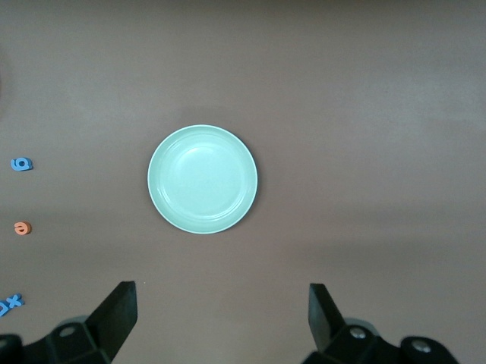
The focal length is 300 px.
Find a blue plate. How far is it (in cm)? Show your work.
Pixel: (203, 177)
Endpoints: (147, 179), (257, 179)
Apparent size = 257 - 147 = 110 px
True size ≈ 19.8 cm
Depth = focal length · true size / apparent size = 300 · 19.8 / 110 = 54.0 cm
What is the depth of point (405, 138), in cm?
53.7
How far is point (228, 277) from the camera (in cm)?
57.5
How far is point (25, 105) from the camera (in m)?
0.54
